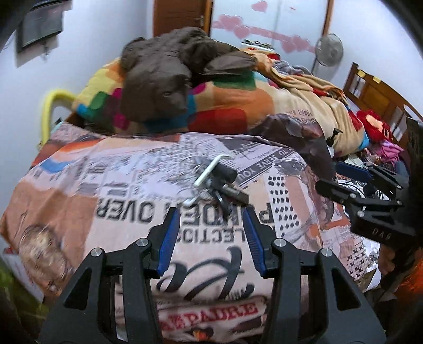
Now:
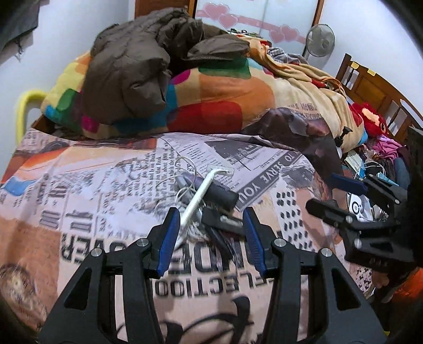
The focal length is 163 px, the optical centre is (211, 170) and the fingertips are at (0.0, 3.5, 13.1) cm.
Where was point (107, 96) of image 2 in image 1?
[143, 100]
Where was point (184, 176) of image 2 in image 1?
[200, 158]
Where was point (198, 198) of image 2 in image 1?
[208, 170]
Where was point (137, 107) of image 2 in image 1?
[165, 111]
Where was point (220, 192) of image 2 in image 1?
[224, 169]
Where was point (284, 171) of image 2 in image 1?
[277, 162]
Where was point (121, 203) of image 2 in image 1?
[151, 176]
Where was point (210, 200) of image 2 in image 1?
[217, 174]
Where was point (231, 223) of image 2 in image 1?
[231, 191]
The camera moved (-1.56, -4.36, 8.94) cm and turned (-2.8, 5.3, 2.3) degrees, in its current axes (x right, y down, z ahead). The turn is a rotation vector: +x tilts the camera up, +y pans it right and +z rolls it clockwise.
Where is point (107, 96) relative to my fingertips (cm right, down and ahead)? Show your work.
In image 1: (143, 100)
Lens distortion: too large to triangulate
Depth by eye ≈ 21.5 cm
Right of the camera ≈ -17.9 cm
Down from the camera ≈ -12.8 cm
From the fingertips = (right, down, depth) - fingertips = (-17.9, -12.8, 21.5) - (0.0, 3.5, 13.1) = (-17.9, -16.3, 8.4) cm
Is that point where the fingertips would close? no
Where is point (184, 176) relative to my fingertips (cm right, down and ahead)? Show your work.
In image 1: (200, 158)
Lens distortion: small
With the camera's turn undone = (200, 158) rotated by (2.8, -5.3, -2.3) degrees = (184, 151)
Shift in y = 151 - 176 = -25 px
Pixels from centre = 151 - 170 = -19 px
Depth = (focal length × move down - pixels from centre × move ahead) / shift = (163 × (-4.36) - (-19) × 8.94) / (-25) = (-710.68 - (-169.86)) / (-25) = -540.82 / (-25) = 21.6 cm
Right of the camera = (x - centre x) × depth / focal length = (184 - 211) × 21.6 / 163 = -3.6 cm
Down from the camera = (y - centre y) × depth / focal length = (176 - 170) × 21.6 / 163 = 0.8 cm
From the fingertips = (right, down, depth) - fingertips = (-3.6, 0.8, 21.6) - (0.0, 3.5, 13.1) = (-3.6, -2.7, 8.5) cm
Is that point where the fingertips would close? no
